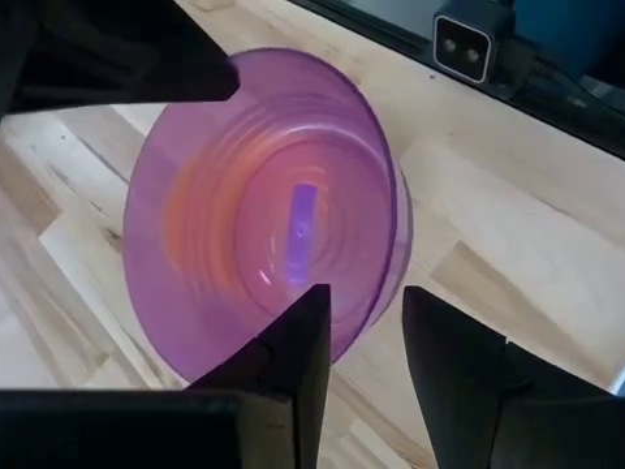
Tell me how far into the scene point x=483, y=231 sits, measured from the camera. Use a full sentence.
From where the picture was taken, point x=483, y=231 is about 27.4 cm away.

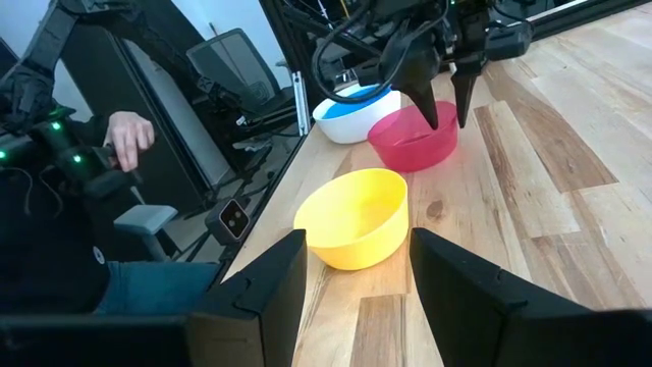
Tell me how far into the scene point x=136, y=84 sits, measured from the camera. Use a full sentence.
From where the picture was taken, point x=136, y=84 is about 244.2 cm away.

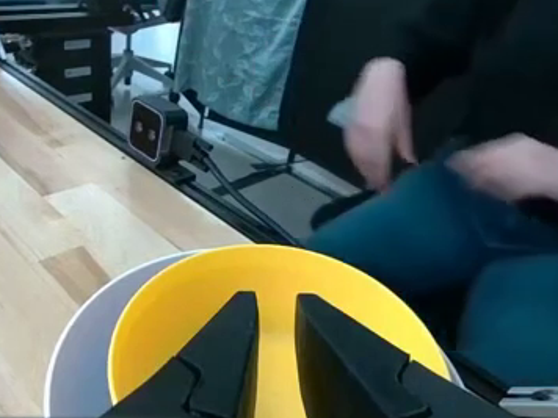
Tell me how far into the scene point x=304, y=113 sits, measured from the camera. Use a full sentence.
From where the picture was taken, point x=304, y=113 is about 248.8 cm away.

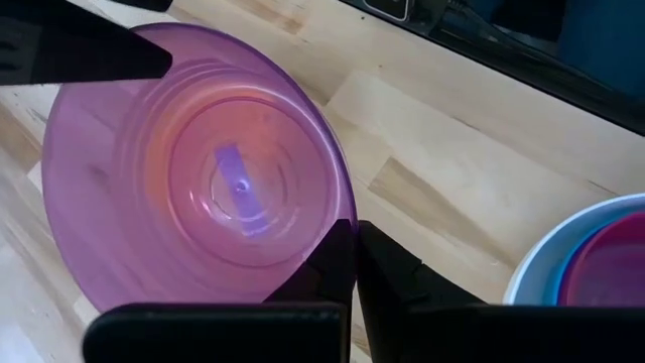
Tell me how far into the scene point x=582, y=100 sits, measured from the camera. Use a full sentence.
From where the picture was taken, point x=582, y=100 is about 23.9 cm away.

